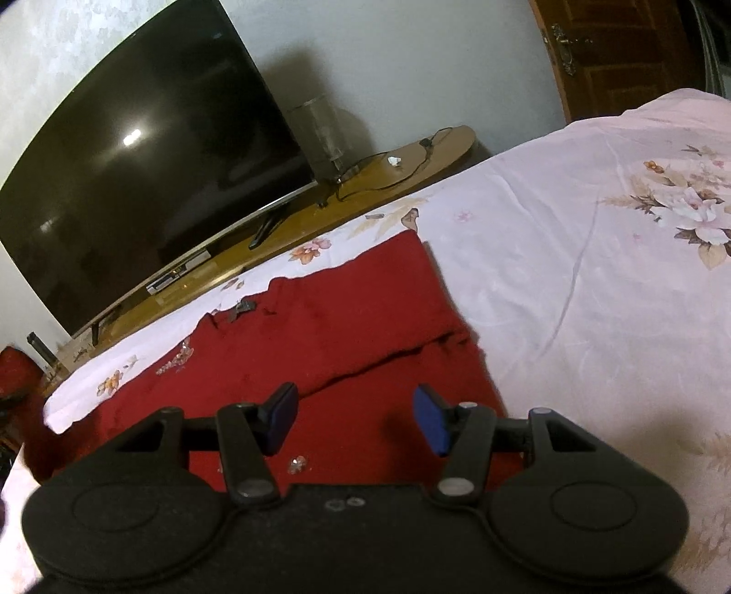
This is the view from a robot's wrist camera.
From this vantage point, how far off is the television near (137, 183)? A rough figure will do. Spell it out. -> Seven hundred seventy-two millimetres.
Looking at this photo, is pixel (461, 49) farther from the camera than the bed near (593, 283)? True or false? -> True.
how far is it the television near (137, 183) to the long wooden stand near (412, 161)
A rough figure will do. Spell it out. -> Seven hundred ninety-one millimetres.
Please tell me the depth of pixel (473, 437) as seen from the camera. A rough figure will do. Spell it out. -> Seventy-seven millimetres.
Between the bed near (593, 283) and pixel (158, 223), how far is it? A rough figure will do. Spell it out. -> One thousand twenty-five millimetres.
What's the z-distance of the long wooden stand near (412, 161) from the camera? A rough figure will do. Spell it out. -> Eight hundred eighty-seven millimetres.
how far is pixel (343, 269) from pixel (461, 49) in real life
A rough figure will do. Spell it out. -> One thousand thirty-two millimetres.
